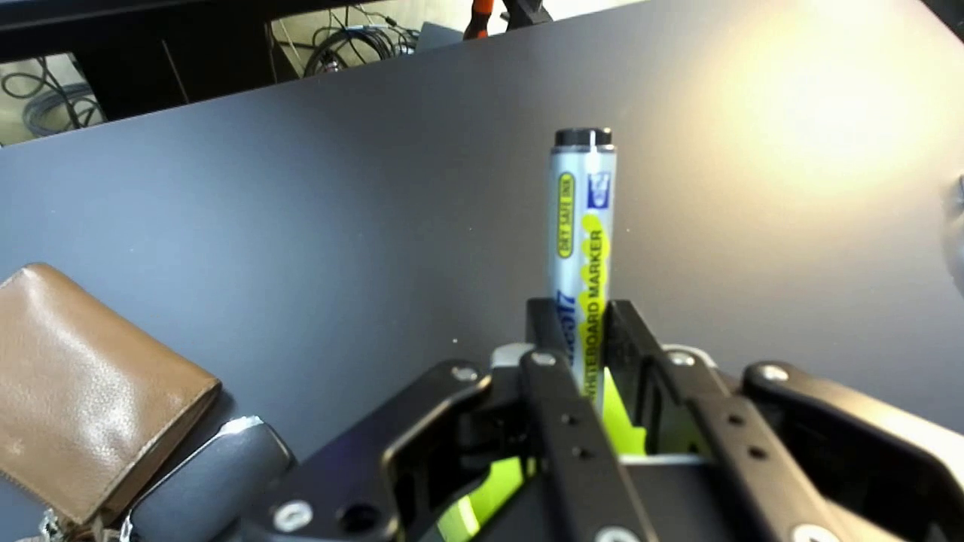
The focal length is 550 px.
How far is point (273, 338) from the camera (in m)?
0.298
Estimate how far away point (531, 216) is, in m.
0.364
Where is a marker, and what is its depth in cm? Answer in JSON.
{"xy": [584, 151], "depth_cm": 15.9}
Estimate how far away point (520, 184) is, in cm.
37.3
